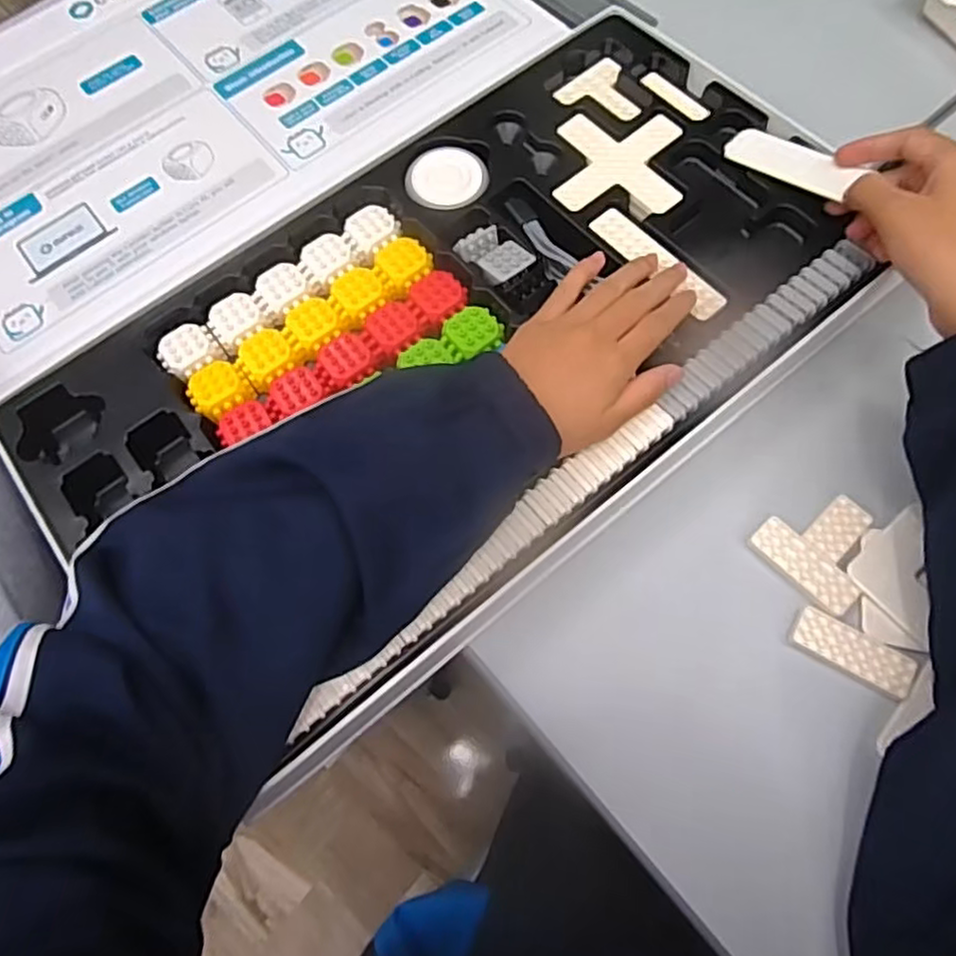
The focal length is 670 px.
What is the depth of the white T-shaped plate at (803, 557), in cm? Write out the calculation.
Endpoints: (766, 519), (856, 604)
Physical size ≈ 7.4 cm
Size in pixels = √((856 - 766)² + (604 - 519)²) = 124 px
Distance from the camera = focal length · physical size / size in pixels = 670 · 7.4 / 124 = 40.0 cm
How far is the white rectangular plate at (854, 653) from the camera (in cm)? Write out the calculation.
Endpoints: (793, 623), (913, 684)
Physical size ≈ 7.6 cm
Size in pixels = √((913 - 793)² + (684 - 623)²) = 135 px
Distance from the camera = focal length · physical size / size in pixels = 670 · 7.6 / 135 = 37.7 cm
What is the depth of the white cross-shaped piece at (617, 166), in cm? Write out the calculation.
Endpoints: (552, 193), (682, 193)
Physical size ≈ 9.1 cm
Size in pixels = 682 - 552 = 130 px
Distance from the camera = focal length · physical size / size in pixels = 670 · 9.1 / 130 = 46.9 cm
